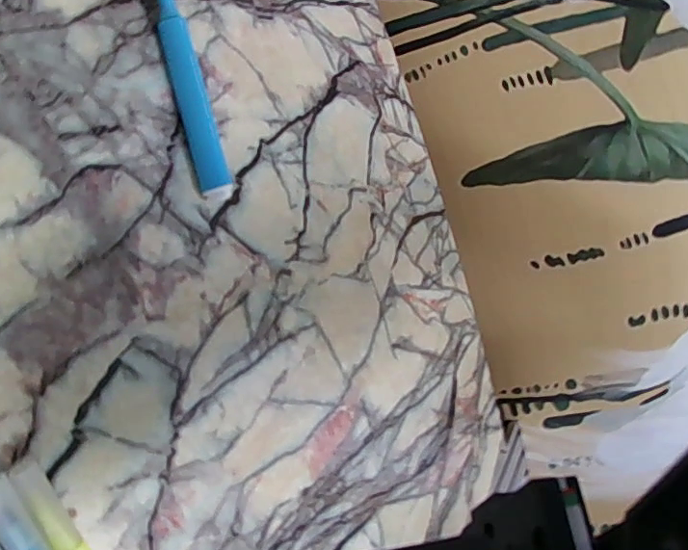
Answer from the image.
Checking the spot at pixel (112, 378) against the spot at pixel (186, 124), the one with less depth is the spot at pixel (112, 378).
Comparing the spot at pixel (578, 332) and the spot at pixel (197, 375), the more distant object is the spot at pixel (578, 332).
The z-distance from the camera to the spot at pixel (126, 268) is 0.265 meters.
The estimated depth of the spot at pixel (300, 408) from the camera is 0.358 meters.
Relative to the camera, the spot at pixel (467, 115) sits at a depth of 0.646 meters.
A straight line from the spot at pixel (300, 408) to the spot at pixel (578, 332) would be 0.424 meters long.
